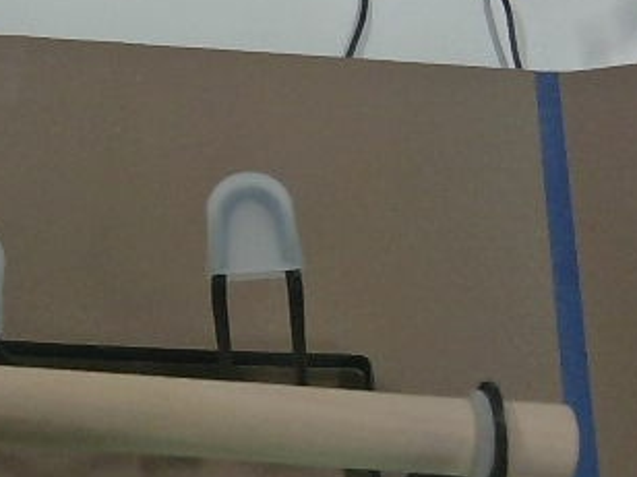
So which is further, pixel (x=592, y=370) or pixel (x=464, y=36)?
pixel (x=464, y=36)

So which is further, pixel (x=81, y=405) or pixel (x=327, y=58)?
pixel (x=327, y=58)

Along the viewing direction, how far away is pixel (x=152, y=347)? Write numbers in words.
three hundred sixty-one millimetres

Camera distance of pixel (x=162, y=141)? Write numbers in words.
three hundred ninety-nine millimetres

